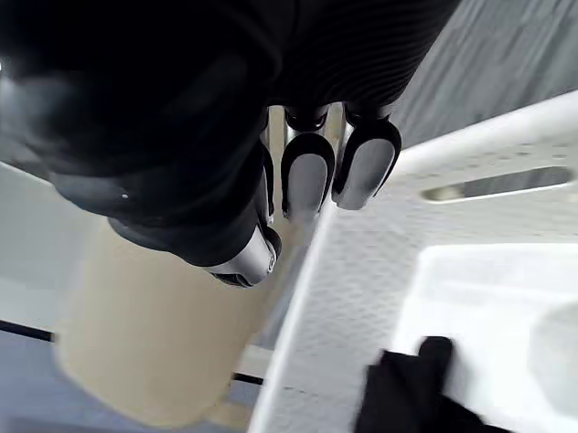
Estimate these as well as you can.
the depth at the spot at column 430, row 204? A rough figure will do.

Estimated at 25 cm.

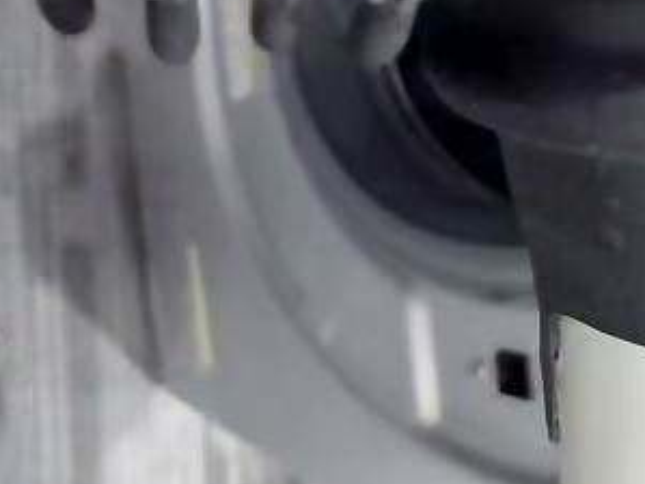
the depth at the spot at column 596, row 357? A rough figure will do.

Estimated at 8 cm.

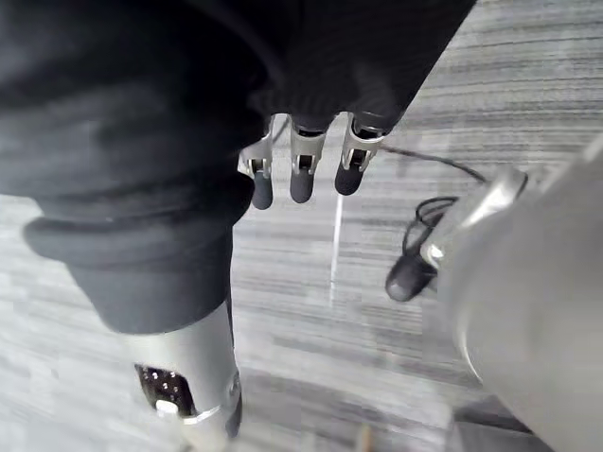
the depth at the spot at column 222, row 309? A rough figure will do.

Estimated at 7 cm.

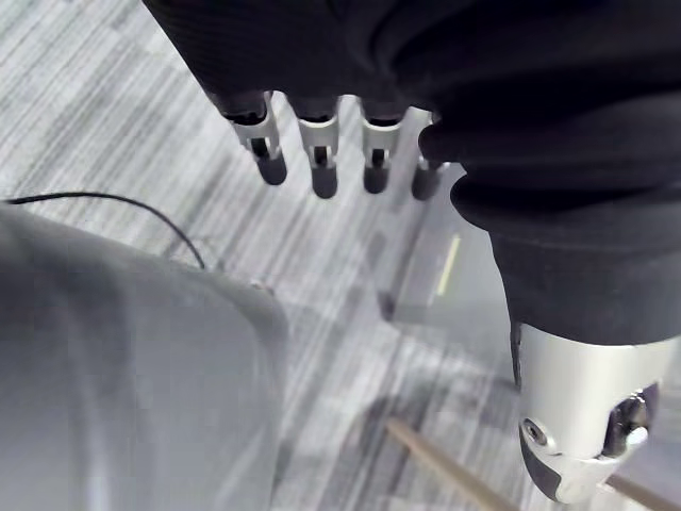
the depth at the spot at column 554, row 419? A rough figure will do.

Estimated at 9 cm.

